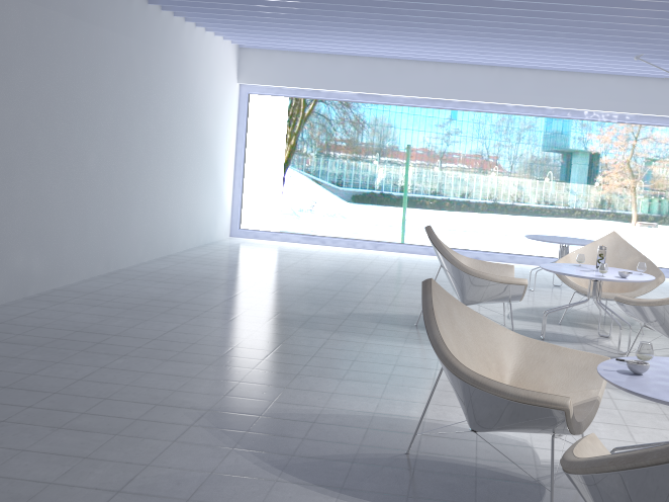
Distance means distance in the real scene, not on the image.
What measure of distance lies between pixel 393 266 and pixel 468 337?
636cm

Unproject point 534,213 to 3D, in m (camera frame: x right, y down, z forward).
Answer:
(2.90, -0.55, 12.90)

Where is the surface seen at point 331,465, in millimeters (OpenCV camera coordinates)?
(-9, 857, 3604)

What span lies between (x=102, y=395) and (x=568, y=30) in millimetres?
5407

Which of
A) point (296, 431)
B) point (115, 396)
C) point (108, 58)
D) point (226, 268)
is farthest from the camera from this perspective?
point (226, 268)

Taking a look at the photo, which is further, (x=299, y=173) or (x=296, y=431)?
(x=299, y=173)

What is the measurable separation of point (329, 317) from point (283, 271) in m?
2.33

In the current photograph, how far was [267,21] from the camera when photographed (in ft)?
29.5

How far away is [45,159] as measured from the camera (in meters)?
6.80

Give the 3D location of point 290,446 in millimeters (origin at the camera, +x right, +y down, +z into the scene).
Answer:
(-184, 823, 3792)

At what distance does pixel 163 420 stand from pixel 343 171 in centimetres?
951

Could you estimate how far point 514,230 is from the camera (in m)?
13.0

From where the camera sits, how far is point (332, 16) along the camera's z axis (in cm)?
818

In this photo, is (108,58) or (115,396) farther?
(108,58)

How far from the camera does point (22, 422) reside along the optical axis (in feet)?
12.7

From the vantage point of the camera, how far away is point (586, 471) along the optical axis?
86.2 inches

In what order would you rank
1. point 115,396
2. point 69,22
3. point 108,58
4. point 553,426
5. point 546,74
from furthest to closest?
point 546,74 → point 108,58 → point 69,22 → point 115,396 → point 553,426

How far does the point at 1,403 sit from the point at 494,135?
984 centimetres

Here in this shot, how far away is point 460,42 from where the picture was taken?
9374 millimetres

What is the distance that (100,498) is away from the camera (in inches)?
123

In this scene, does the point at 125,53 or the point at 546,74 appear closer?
the point at 125,53

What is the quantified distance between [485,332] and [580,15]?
4.21 metres

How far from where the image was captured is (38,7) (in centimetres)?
648
